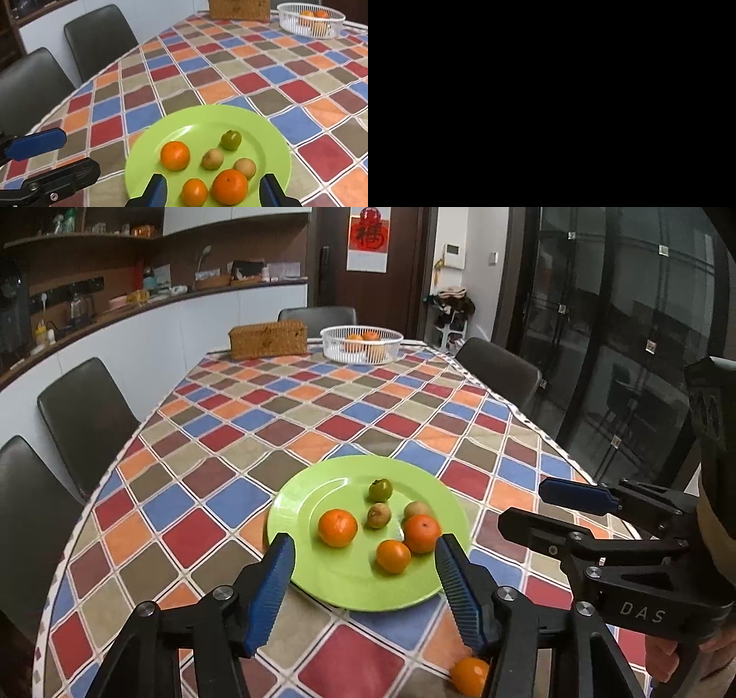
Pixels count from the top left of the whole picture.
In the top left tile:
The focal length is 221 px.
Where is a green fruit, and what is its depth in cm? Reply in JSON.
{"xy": [231, 140], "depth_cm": 29.5}
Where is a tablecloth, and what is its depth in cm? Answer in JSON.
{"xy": [335, 102], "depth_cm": 37.9}
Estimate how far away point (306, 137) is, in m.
0.318
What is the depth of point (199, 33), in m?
0.752
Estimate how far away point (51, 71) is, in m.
0.703
